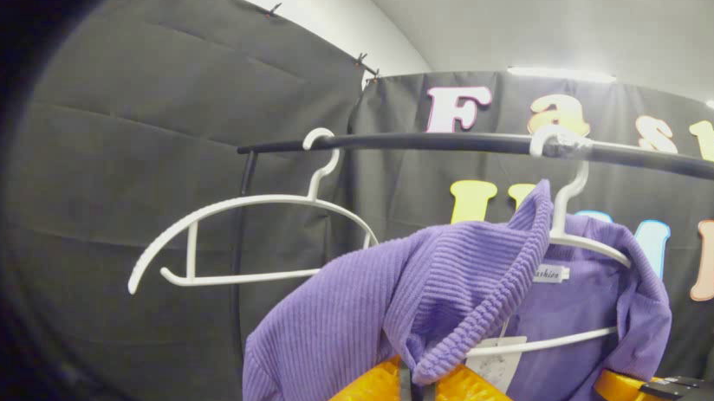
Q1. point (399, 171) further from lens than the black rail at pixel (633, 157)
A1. yes

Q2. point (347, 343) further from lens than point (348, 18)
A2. no

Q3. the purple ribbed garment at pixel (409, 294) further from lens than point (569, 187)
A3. no

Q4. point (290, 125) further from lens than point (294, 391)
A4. yes

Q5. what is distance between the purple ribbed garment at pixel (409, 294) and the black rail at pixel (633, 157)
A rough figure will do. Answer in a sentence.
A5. From the purple ribbed garment at pixel (409, 294) to the black rail at pixel (633, 157) it is 210 mm.

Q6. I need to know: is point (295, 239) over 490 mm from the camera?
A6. yes

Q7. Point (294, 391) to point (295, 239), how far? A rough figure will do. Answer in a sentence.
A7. The actual distance between point (294, 391) and point (295, 239) is close to 968 mm.

